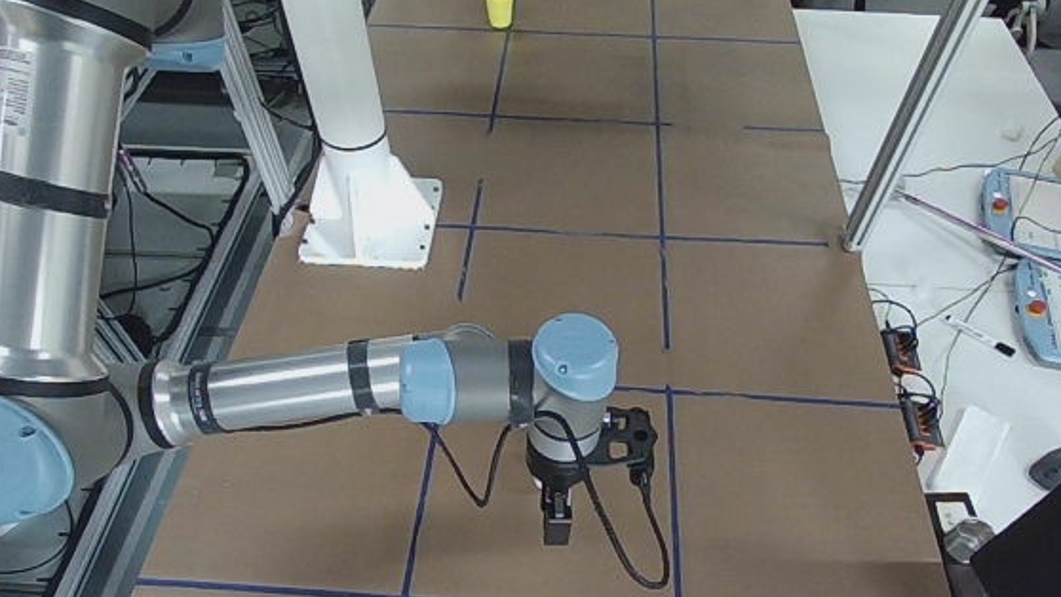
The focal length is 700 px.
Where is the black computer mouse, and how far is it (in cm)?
(1052, 466), 123.9 cm
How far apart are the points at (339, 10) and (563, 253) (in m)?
0.591
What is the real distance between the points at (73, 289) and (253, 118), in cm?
82.2
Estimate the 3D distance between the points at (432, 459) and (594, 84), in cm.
115.5
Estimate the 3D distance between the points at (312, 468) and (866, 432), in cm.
92.7
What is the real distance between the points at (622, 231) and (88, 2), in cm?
109.7
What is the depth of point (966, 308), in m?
1.495
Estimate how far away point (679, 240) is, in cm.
146.5
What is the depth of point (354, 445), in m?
1.174
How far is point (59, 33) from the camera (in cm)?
52.1
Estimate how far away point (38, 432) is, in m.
0.558
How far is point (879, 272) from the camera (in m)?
1.555
